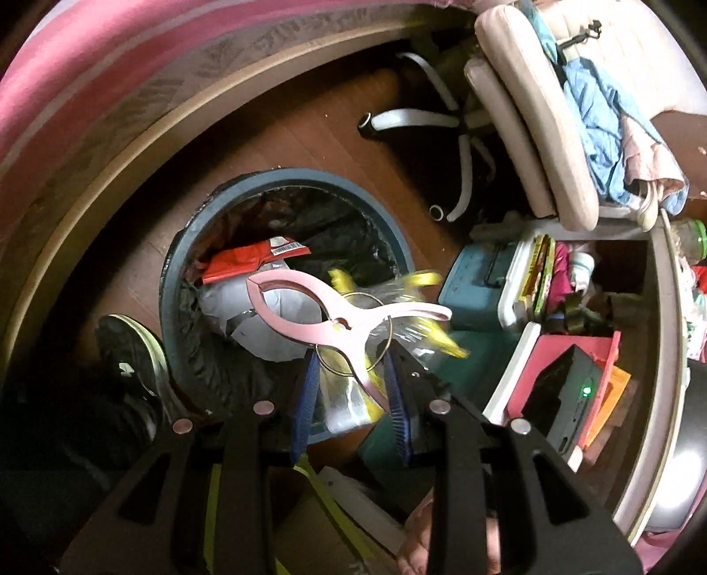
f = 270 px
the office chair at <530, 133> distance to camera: 33.9 cm
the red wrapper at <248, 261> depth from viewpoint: 31.8 cm
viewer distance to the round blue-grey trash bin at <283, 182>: 21.4 cm
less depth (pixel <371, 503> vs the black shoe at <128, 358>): the black shoe at <128, 358>
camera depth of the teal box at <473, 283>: 73.2 cm
